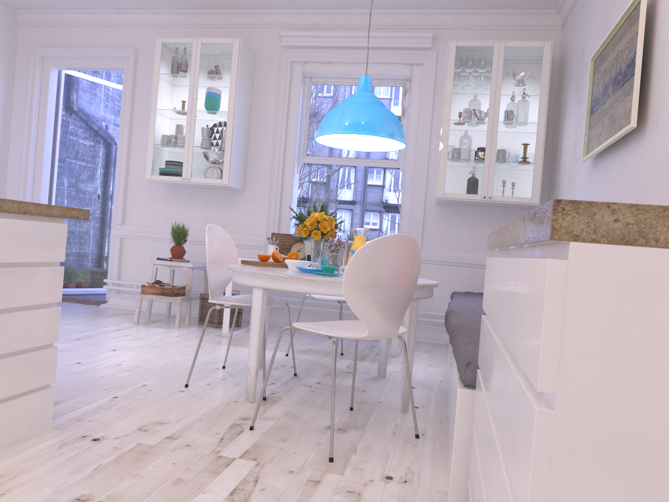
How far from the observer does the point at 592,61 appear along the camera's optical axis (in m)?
3.42

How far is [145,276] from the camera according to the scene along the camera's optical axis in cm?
569

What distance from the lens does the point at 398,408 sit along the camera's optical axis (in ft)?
9.43

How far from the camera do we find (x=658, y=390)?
61cm

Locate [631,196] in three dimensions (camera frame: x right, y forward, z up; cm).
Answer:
(137, 267, 25)

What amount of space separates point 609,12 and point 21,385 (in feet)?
11.6

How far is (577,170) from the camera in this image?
153 inches

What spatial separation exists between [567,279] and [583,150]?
3.15 meters

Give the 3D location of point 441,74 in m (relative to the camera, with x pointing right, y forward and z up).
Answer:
(0.96, 5.16, 1.57)

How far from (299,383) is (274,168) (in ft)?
8.87

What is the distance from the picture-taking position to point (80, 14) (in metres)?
5.81

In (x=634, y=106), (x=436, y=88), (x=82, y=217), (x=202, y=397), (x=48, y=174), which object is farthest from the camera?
(x=48, y=174)

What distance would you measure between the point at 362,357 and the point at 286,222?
5.84ft

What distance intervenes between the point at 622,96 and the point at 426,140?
2.52 m

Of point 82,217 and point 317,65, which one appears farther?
point 317,65

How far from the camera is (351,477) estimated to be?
6.42 ft

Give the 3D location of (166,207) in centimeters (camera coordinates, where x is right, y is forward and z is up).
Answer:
(-164, 565, 42)

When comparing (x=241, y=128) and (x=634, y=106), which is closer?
(x=634, y=106)

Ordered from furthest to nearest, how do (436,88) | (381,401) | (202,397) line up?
(436,88) > (381,401) > (202,397)

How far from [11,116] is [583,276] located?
6626 millimetres

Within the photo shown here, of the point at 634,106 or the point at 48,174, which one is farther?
the point at 48,174

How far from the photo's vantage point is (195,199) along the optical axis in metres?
5.60

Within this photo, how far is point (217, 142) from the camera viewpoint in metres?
5.14
